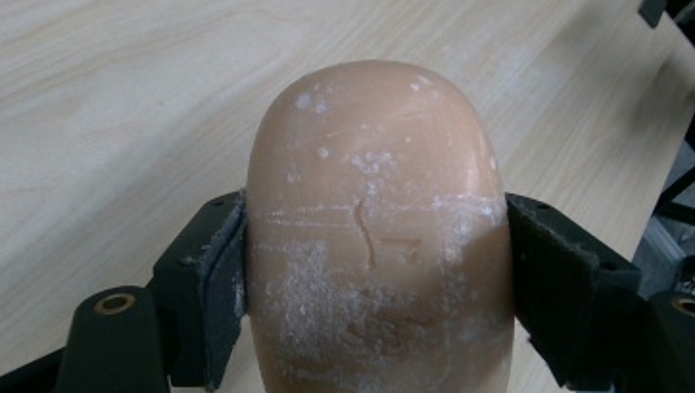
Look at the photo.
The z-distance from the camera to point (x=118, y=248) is 0.148 m.
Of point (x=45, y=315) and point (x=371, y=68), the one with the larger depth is point (x=45, y=315).
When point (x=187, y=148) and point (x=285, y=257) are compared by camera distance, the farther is point (x=187, y=148).
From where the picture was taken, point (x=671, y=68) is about 0.359 m away.
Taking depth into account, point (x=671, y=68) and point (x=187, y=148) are 0.401 m apart.
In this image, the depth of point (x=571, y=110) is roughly 0.285 m.
